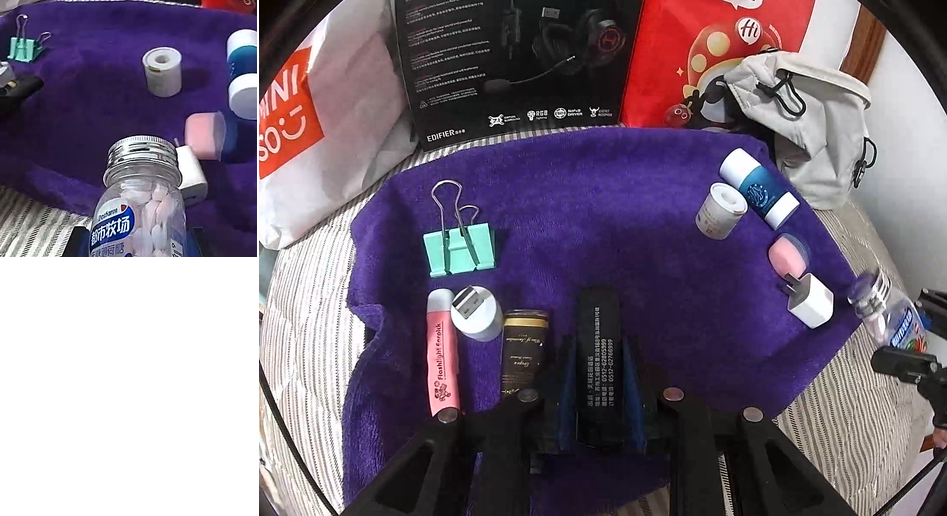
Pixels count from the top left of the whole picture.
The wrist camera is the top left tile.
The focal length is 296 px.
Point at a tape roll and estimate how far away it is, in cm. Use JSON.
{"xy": [161, 71], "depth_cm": 21.6}
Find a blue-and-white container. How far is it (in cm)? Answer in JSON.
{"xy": [248, 73], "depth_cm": 19.6}
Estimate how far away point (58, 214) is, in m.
0.20
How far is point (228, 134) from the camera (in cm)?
18.7
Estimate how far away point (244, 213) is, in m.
0.15
